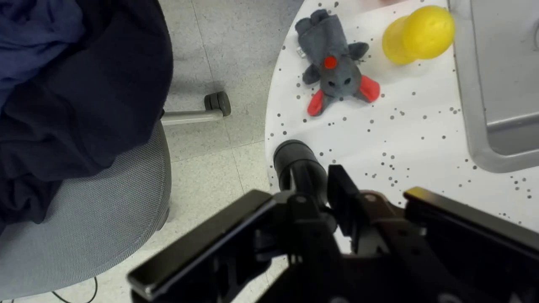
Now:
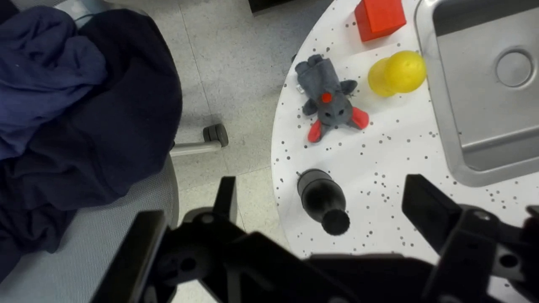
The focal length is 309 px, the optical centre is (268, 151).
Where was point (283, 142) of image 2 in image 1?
[279, 115]
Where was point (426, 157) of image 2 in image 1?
[443, 137]
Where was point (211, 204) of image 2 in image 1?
[212, 175]
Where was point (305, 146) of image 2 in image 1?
[304, 120]
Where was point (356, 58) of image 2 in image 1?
[370, 16]
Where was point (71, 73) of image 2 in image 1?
[42, 28]
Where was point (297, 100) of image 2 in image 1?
[297, 66]
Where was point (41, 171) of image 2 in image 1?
[17, 138]
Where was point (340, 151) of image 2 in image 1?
[344, 127]
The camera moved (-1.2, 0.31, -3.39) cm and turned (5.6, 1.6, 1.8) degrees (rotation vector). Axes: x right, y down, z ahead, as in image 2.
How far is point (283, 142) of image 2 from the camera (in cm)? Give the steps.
Same point in image 1: (279, 115)
Lens distortion: small
Without the rotation = (279, 115) rotated by (-5.6, -1.6, -1.8) degrees = (270, 145)
Disparity in x = 270 - 283 = -13 px
Pixels from centre = 270 - 268 = 2 px
Depth = (focal length · move right - pixels from centre · move ahead) / disparity = (309 · (-1.2) - 2 · (-3.39)) / (-13) = (-370.8 - (-6.78)) / (-13) = -364.02 / (-13) = 28.0 cm
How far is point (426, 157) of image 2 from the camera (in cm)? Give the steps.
Same point in image 1: (443, 137)
Lens distortion: small
Without the rotation = (443, 137) rotated by (-5.6, -1.6, -1.8) degrees = (432, 162)
Disparity in x = 432 - 426 = 6 px, too small to triangulate
Depth ≈ 28.2 cm
